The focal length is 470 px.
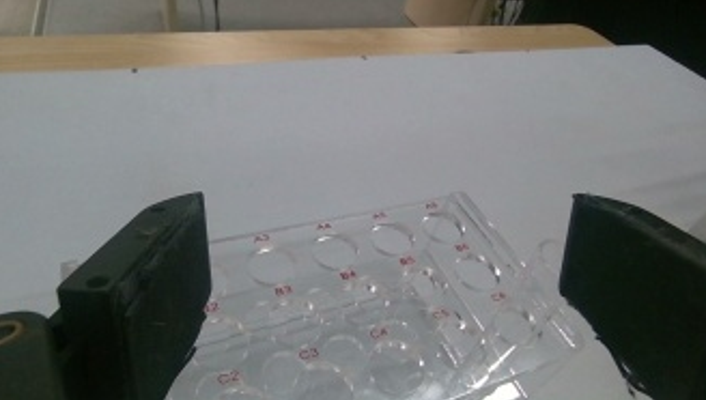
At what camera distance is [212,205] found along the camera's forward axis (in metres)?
0.272

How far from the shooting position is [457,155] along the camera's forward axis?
0.354 meters

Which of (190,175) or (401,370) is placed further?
(190,175)

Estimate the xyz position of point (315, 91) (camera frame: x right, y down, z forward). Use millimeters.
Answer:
(-31, -88, 383)

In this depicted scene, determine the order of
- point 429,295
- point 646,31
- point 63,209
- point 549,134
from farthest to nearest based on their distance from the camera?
1. point 646,31
2. point 549,134
3. point 63,209
4. point 429,295

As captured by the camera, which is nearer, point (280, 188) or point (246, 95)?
point (280, 188)

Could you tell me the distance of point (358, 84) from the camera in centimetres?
40.3

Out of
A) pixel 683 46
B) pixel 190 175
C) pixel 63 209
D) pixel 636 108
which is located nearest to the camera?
pixel 63 209

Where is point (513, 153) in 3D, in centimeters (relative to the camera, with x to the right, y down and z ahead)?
(12.4, -3.6, 36.8)

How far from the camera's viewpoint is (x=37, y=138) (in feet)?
0.934

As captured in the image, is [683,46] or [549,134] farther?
[683,46]

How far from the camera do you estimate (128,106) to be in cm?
32.5

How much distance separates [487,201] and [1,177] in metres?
0.298

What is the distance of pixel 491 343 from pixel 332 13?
7.218 feet

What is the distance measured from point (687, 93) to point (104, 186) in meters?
0.568

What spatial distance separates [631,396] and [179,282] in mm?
240

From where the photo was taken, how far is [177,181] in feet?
0.923

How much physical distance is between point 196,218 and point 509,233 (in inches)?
9.89

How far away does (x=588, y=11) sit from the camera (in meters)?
1.297

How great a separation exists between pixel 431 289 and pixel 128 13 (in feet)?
6.887

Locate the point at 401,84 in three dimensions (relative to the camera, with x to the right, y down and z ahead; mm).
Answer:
(42, -101, 416)

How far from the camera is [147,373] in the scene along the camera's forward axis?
68mm

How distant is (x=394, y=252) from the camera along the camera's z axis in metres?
0.178
